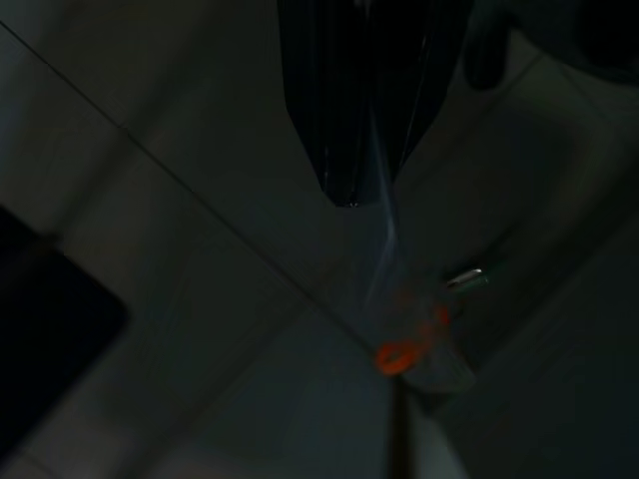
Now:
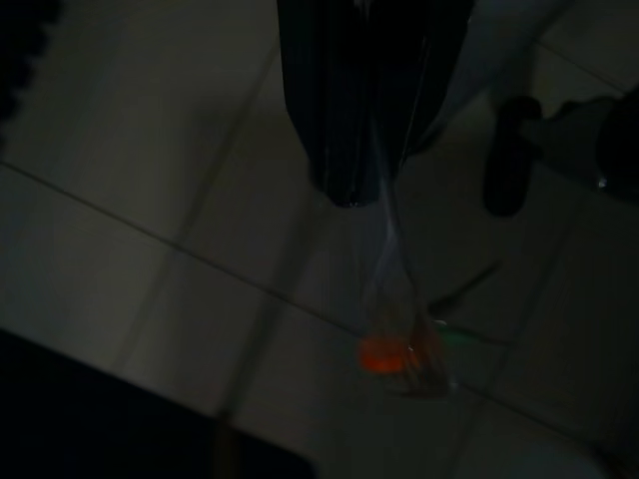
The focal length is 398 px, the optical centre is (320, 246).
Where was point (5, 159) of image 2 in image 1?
out of view
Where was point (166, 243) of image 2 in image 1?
out of view
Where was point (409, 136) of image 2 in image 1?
on the gripper
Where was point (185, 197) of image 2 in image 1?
out of view
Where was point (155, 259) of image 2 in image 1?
out of view
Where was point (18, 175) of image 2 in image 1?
out of view
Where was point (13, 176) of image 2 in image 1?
out of view
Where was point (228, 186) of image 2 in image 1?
out of view
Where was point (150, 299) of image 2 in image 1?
out of view
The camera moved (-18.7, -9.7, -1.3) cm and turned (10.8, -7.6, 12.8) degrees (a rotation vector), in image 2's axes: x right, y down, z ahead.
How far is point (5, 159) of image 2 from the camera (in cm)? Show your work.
Match in image 1: out of view, so can't triangulate
Depth ≈ 70.9 cm
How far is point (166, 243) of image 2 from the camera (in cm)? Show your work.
Match in image 1: out of view, so can't triangulate
Depth ≈ 71.0 cm
